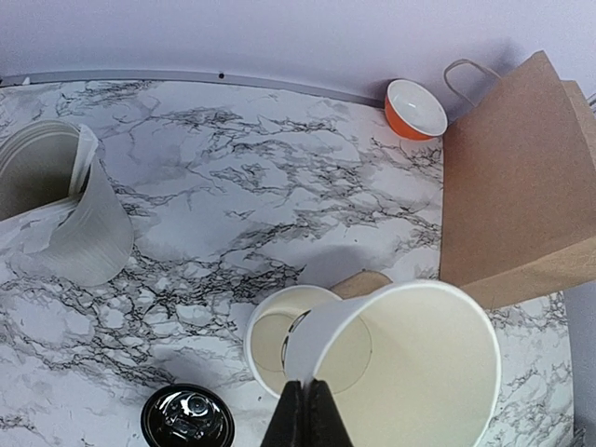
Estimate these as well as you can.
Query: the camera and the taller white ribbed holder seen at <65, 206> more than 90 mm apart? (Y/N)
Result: Y.
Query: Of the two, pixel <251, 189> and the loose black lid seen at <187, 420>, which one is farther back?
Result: Pixel <251, 189>.
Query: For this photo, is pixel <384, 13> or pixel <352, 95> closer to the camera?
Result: Pixel <384, 13>.
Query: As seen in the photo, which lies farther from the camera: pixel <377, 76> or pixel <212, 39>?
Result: Pixel <377, 76>.
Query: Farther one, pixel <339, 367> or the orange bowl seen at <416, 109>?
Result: The orange bowl seen at <416, 109>.
